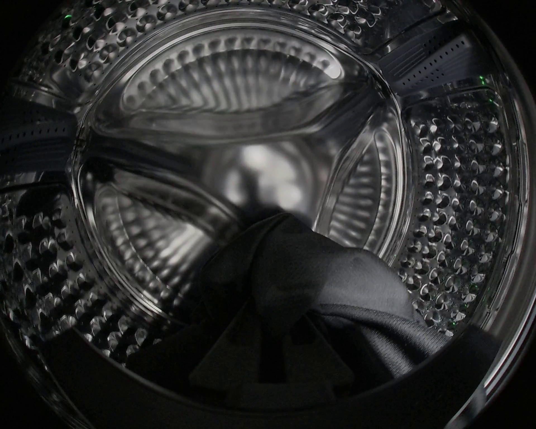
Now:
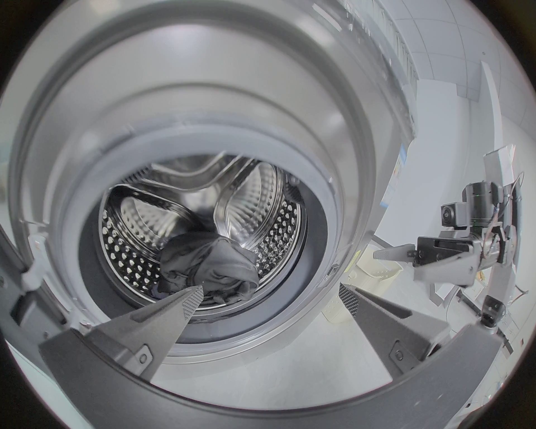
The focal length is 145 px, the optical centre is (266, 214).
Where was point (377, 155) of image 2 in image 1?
out of view
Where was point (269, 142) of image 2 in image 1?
moved
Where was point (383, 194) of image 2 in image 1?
out of view
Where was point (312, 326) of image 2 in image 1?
out of view
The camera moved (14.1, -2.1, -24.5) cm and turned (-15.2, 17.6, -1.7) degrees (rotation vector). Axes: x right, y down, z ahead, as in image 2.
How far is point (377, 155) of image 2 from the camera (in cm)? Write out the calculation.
Match in image 1: out of view, so can't triangulate
Depth ≈ 14.4 cm
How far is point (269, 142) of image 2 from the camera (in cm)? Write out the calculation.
Match in image 1: it moved, so can't triangulate
Depth ≈ 8.4 cm
